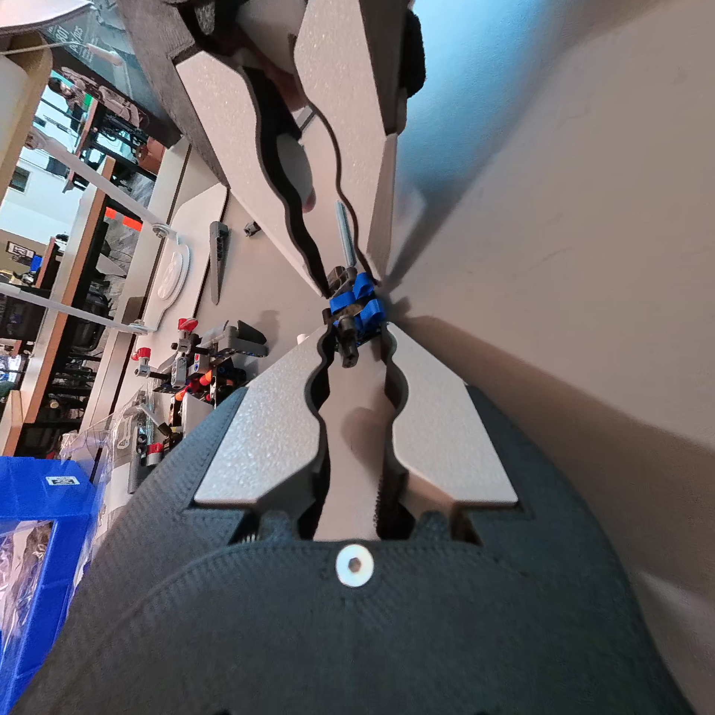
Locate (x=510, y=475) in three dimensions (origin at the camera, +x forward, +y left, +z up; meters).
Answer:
(0.068, -0.034, -0.027)

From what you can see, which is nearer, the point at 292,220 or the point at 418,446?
the point at 418,446

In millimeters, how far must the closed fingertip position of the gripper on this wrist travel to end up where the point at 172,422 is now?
180

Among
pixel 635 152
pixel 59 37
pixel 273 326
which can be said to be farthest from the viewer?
pixel 59 37

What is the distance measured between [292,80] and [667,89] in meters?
0.145

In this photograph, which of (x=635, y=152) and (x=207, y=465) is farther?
(x=635, y=152)

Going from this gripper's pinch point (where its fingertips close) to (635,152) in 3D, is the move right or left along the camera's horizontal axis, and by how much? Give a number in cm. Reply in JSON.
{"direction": "right", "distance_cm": 9.8}

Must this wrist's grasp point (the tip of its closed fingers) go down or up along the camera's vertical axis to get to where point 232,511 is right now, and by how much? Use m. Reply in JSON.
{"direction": "down", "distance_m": 0.047}

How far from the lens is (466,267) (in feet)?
0.449

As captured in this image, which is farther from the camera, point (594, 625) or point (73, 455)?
point (73, 455)

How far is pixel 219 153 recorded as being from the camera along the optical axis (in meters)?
0.123

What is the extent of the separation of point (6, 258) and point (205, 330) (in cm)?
611.5

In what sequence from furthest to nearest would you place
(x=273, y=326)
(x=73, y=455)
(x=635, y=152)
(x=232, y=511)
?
(x=73, y=455) > (x=273, y=326) > (x=635, y=152) > (x=232, y=511)

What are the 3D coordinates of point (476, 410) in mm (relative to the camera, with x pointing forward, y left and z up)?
(85, -34, -15)

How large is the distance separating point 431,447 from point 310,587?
4.0 centimetres

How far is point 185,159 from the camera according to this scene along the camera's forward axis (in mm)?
484

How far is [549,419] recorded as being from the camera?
0.345 ft

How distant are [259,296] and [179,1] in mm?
167

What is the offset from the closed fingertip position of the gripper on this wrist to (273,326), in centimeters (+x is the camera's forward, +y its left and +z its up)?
(7.3, 6.3, 0.8)

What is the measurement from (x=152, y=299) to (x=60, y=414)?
1867 millimetres

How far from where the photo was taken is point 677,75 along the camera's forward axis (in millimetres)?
103

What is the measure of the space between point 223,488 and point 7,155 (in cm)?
36.3

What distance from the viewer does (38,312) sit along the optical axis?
95.06 inches

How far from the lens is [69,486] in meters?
0.394

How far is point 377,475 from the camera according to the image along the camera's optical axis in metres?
0.143

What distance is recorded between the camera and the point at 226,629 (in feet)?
0.139

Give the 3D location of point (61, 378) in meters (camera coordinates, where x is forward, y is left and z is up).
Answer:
(2.800, 2.765, -0.193)
